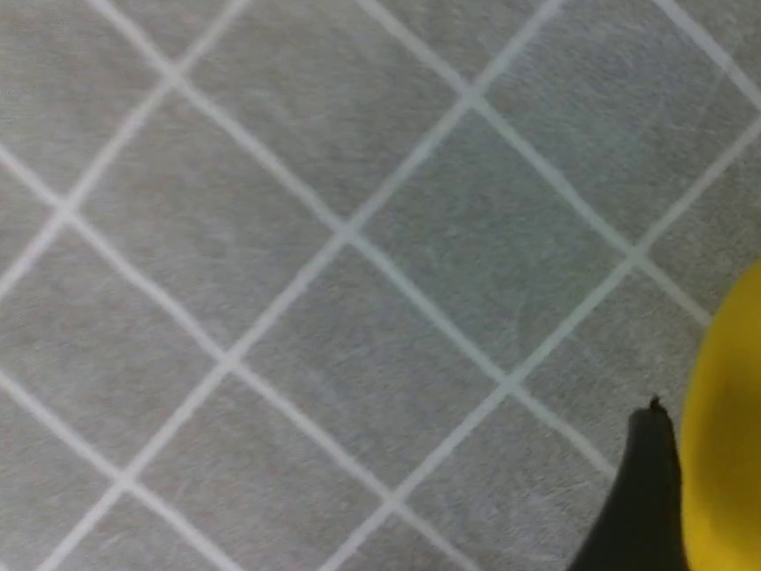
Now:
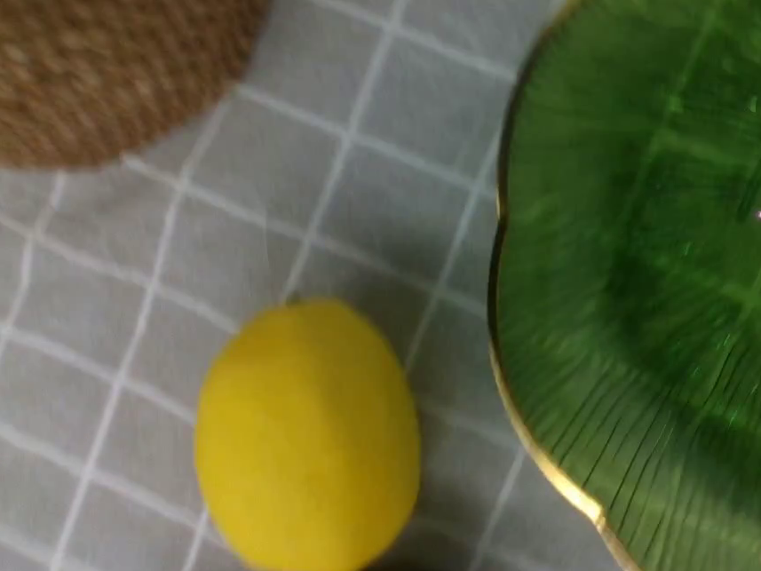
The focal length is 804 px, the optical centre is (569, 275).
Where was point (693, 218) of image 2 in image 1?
out of view
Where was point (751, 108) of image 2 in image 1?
out of view
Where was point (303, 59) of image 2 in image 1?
out of view
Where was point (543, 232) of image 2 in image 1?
out of view
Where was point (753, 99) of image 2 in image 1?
out of view
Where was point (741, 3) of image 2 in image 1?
out of view
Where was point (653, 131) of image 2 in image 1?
out of view
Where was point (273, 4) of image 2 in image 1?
out of view
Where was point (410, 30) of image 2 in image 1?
out of view
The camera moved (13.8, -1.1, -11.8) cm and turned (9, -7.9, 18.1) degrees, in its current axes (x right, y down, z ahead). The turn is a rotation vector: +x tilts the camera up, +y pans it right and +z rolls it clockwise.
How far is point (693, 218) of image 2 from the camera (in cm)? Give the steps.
In image 1: out of view, so can't triangulate
Estimated depth ≈ 25.9 cm
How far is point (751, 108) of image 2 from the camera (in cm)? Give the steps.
In image 1: out of view, so can't triangulate
Estimated depth ≈ 25.5 cm
